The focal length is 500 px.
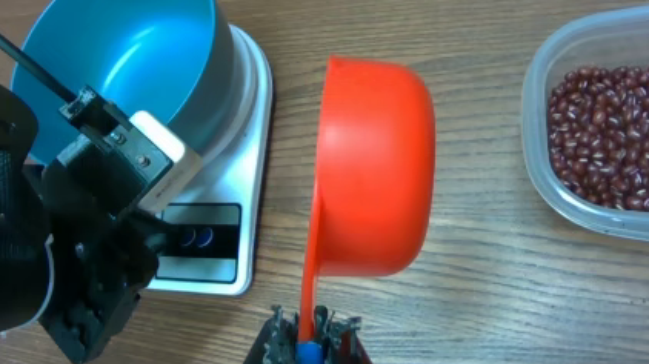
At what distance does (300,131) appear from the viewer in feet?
1.248

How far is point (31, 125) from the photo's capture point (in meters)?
0.190

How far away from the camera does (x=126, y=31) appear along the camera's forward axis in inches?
15.42

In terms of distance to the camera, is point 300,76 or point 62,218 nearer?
point 62,218

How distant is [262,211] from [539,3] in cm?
24.8

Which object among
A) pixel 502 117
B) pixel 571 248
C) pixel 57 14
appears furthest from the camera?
pixel 57 14

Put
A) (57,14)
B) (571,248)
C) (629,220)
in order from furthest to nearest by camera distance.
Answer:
(57,14)
(571,248)
(629,220)

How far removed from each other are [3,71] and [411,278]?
481 millimetres

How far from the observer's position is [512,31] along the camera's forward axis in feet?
1.144

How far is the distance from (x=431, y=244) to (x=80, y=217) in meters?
0.206

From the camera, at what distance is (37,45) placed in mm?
360

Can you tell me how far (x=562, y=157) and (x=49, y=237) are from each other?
0.874 ft

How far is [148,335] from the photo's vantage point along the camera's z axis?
0.369 metres

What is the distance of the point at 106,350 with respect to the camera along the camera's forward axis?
1.238ft

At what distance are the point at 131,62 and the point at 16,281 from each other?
227 mm

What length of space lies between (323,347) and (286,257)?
271 millimetres

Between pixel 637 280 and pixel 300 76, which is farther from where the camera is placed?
pixel 300 76

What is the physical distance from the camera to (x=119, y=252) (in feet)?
0.849

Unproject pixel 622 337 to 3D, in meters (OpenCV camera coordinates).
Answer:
(0.162, 0.085, 0.274)

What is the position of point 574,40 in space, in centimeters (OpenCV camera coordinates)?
(13.2, -7.5, 26.0)

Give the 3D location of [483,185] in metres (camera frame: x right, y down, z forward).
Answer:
(0.103, 0.002, 0.323)

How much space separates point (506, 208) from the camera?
1.031 feet

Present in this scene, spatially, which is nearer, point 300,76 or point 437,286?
point 437,286
